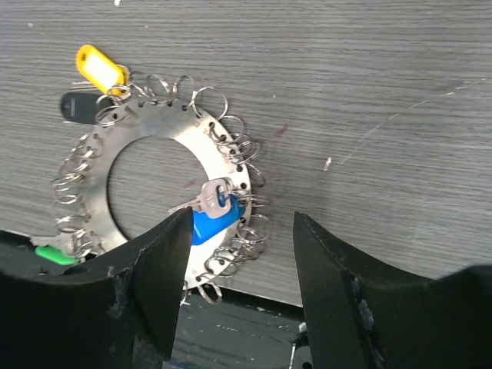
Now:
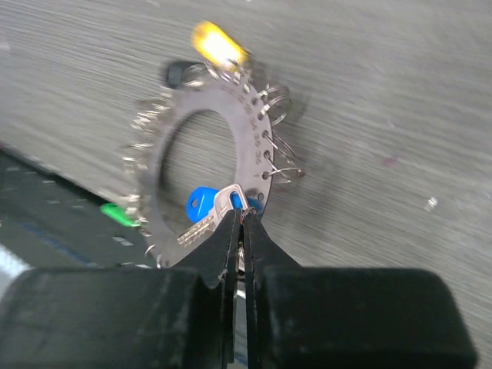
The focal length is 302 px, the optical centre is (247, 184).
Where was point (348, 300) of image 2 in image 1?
on the gripper
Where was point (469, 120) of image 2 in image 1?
[339, 77]
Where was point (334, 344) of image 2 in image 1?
on the gripper
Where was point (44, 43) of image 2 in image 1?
out of view
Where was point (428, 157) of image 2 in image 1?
[314, 120]
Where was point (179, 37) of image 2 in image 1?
[61, 54]
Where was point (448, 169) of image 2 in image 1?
[333, 127]
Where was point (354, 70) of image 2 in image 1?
[230, 52]
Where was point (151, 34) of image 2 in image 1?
[32, 56]
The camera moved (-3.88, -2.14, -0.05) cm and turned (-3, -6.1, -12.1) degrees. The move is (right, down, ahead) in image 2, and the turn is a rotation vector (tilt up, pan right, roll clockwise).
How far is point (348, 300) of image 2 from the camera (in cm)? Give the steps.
Same point in image 1: it moves with the camera, so can't triangulate
Estimated depth ≈ 3.2 cm
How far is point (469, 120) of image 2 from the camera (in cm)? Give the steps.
Same point in image 1: (339, 77)
Lens distortion: small
With the camera's turn undone = (339, 77) rotated by (3, 6.1, 12.1) degrees = (401, 81)
Disparity in x = 401 − 469 = -68 px
Pixels from centre = 401 − 247 = 154 px
Depth = (focal length × move right − pixels from centre × move ahead) ÷ disparity = (302 × (-3.88) − 154 × (-0.05)) ÷ (-68) = (-1171.76 − (-7.7)) ÷ (-68) = -1164.06 ÷ (-68) = 17.1 cm
